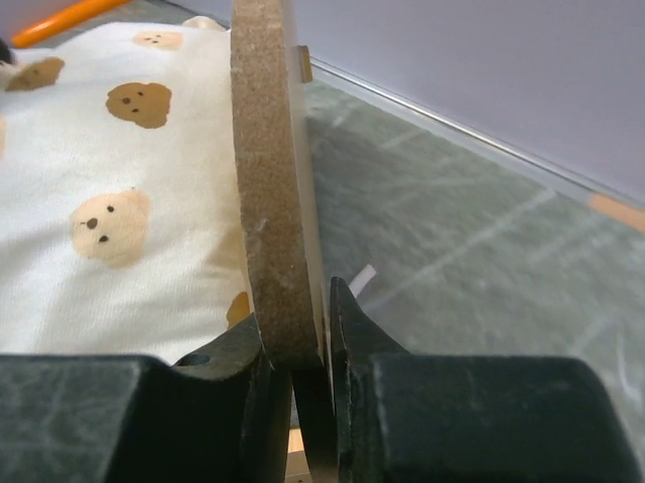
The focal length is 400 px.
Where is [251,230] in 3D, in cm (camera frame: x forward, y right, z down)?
(7.0, -1.4, -0.1)

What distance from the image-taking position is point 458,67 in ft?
1.313

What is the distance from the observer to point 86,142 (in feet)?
0.656

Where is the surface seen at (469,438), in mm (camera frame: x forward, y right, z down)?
(30, 10, 15)

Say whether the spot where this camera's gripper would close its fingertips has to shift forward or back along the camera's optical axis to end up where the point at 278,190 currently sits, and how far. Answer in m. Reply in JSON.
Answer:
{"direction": "back", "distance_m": 0.080}

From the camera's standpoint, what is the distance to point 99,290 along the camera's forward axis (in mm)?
172

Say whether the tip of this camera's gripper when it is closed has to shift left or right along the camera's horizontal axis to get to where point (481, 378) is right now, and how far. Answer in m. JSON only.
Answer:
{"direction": "right", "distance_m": 0.018}

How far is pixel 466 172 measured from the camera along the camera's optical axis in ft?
1.303

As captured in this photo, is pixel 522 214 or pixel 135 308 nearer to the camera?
pixel 135 308

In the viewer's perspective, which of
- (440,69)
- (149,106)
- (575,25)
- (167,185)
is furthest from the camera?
(440,69)

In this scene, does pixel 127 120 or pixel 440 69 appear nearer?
pixel 127 120

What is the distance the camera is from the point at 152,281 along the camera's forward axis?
17.8cm

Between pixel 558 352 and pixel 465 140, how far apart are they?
0.235 meters

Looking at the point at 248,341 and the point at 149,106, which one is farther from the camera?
the point at 149,106

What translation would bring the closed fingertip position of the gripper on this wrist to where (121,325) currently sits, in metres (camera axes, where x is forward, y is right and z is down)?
(0.019, -0.084, 0.019)

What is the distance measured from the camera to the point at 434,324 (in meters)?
0.306

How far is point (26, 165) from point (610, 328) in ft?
1.256

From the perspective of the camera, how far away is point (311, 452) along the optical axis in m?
0.097

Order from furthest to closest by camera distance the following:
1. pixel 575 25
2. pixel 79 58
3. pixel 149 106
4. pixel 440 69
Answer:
pixel 440 69 → pixel 575 25 → pixel 79 58 → pixel 149 106

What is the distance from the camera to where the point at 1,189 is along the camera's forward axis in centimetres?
17.9

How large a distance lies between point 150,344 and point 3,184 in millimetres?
102

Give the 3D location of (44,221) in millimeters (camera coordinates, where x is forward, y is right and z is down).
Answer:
(176, -129, -8)

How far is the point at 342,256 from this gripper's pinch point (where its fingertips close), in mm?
202

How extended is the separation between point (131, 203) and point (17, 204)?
47 mm

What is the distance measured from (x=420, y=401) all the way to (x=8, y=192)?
0.707 ft

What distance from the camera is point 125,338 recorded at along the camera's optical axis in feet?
0.551

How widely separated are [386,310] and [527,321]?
0.108 meters
